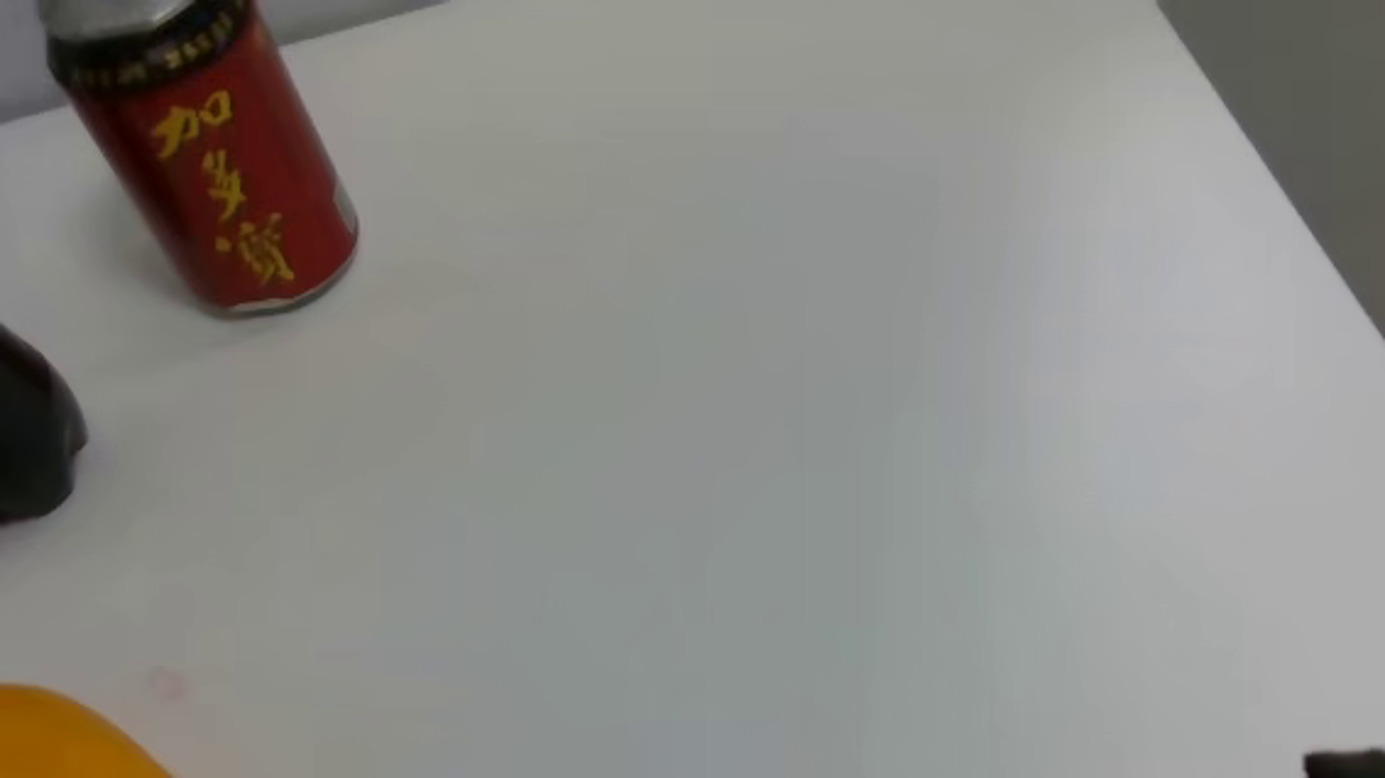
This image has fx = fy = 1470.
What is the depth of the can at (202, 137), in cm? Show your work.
Real size ≈ 6.1 cm
Edges: (118, 177), (298, 93)
Apparent size = sqrt((298 - 118)^2 + (177 - 93)^2) = 199 px
Depth = focal length * real size / apparent size = 1470 * 6.1 / 199 = 45.1 cm
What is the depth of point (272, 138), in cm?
46.7
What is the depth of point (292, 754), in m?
0.389
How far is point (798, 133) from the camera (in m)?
0.530
